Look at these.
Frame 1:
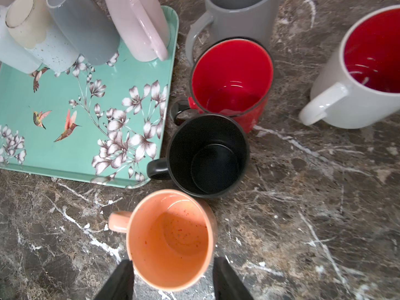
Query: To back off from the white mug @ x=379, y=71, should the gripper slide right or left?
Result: Left.
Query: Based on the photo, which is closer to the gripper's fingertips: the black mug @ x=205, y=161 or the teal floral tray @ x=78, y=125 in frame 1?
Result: The black mug.
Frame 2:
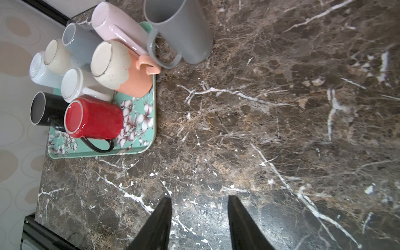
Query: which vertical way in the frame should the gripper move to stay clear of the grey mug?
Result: Down.
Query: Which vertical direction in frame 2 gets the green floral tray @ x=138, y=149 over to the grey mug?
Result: Up.
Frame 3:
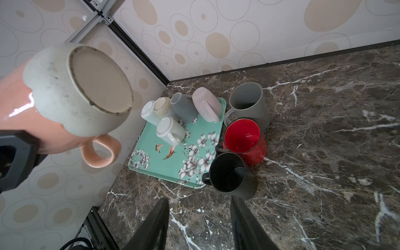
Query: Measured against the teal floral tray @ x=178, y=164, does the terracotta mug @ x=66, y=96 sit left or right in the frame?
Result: Left.
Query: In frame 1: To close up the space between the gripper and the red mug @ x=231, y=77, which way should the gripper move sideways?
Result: Right.
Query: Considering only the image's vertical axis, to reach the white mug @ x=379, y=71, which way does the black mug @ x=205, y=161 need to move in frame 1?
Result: Up.
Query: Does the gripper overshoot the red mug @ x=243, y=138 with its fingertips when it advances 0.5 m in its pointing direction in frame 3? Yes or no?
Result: Yes.
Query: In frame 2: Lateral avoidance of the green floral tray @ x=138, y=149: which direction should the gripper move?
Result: Right.
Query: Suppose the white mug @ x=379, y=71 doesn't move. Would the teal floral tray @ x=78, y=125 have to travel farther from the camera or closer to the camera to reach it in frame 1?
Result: Closer.
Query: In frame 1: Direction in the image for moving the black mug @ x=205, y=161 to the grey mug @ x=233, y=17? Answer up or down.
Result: Up.
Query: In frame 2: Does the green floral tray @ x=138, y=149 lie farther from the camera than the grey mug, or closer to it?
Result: Farther.
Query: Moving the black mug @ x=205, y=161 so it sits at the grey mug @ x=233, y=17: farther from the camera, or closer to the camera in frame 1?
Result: Closer.
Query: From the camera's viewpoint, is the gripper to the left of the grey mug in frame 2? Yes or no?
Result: No.
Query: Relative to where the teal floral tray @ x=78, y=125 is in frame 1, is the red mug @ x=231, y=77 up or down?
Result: Up.
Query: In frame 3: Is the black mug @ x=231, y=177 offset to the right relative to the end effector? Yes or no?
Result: Yes.
